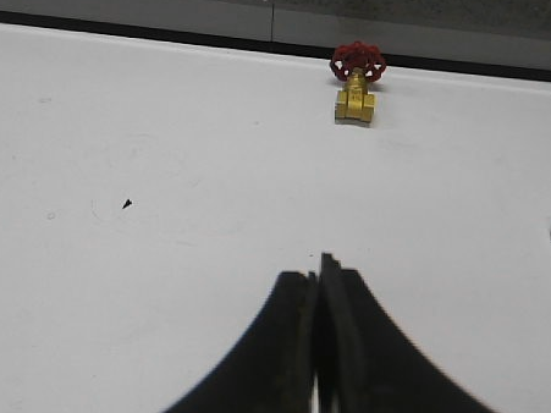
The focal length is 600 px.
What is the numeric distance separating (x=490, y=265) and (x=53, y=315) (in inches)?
11.49

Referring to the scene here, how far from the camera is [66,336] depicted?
37.4 cm

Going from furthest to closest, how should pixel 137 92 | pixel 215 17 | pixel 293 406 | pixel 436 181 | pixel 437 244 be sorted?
pixel 215 17 → pixel 137 92 → pixel 436 181 → pixel 437 244 → pixel 293 406

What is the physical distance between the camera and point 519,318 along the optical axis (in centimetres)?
39.2

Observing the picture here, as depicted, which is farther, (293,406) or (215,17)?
(215,17)

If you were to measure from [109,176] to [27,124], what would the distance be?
3.83 inches

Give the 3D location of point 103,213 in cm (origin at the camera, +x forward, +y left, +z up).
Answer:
(44.3, 12.3, -0.4)

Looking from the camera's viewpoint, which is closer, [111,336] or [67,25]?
[111,336]

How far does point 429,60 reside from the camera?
594 mm

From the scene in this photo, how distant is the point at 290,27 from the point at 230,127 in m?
0.138

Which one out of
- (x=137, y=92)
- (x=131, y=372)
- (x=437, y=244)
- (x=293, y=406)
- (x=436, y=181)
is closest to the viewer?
(x=293, y=406)

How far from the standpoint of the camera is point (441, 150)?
1.667 feet

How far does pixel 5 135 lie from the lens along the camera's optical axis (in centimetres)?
49.8

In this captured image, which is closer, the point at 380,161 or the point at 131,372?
the point at 131,372

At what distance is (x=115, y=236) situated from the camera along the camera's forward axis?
42.8cm

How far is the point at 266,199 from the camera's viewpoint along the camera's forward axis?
1.507 feet

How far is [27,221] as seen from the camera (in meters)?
0.435

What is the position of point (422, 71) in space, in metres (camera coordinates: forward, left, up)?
(0.592, -0.148, 0.136)

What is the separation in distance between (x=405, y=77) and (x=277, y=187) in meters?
0.205

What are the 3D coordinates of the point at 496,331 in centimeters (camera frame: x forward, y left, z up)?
(38.4, -14.3, -8.1)

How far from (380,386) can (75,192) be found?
1.357ft

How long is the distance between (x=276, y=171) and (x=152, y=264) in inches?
5.02

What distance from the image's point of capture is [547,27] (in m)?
0.547
